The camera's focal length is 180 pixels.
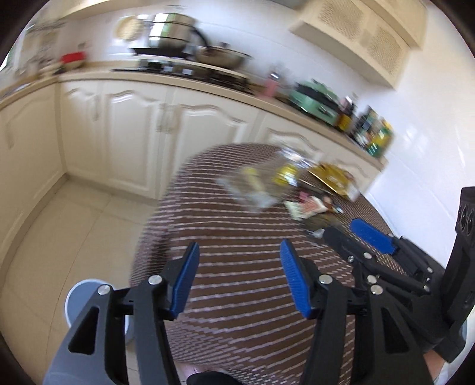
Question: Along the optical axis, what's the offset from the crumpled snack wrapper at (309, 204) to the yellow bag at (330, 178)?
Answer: 10.9cm

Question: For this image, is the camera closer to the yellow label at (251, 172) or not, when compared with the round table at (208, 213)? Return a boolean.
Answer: False

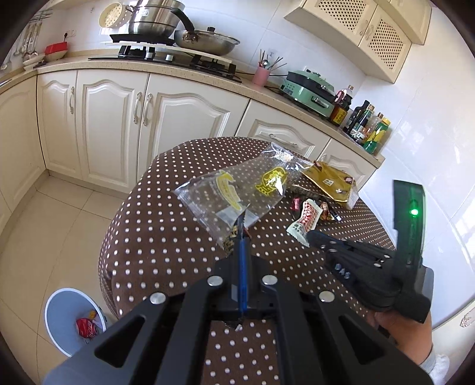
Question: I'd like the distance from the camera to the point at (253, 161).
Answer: 28.4cm

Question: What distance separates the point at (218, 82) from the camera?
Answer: 55.1cm

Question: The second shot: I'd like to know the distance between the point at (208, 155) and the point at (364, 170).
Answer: 92.7cm

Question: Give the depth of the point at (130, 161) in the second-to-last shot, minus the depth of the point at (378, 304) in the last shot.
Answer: 75.5cm

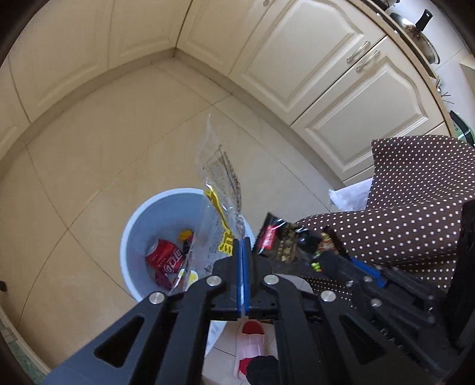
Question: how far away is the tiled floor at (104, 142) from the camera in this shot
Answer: 49.4cm

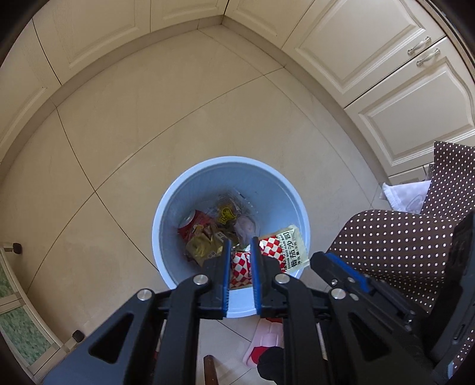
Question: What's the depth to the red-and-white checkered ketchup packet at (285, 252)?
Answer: 13.2cm

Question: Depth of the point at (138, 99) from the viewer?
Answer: 48.0cm

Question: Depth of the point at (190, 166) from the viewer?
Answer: 50.0cm

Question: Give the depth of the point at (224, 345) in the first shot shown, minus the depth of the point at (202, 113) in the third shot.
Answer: -59.4cm

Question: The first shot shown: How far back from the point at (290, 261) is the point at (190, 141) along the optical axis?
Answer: 69.5cm

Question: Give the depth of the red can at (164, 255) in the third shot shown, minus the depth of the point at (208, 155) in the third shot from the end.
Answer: 15.3cm

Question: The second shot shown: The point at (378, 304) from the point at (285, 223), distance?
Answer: 16.1cm

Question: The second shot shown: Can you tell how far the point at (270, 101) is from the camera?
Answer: 61.1cm

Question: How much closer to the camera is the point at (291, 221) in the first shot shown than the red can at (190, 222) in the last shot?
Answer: 15.9cm

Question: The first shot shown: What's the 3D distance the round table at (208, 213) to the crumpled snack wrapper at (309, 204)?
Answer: 18.6cm

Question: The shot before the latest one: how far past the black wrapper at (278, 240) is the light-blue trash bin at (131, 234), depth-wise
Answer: 10.0cm

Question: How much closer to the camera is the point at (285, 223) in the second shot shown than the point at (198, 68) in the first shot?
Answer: 49.7cm

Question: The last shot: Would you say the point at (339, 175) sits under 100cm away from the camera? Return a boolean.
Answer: True

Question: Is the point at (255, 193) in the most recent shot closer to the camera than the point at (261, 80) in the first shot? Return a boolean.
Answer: True

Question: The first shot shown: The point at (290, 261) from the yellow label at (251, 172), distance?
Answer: 22.8cm

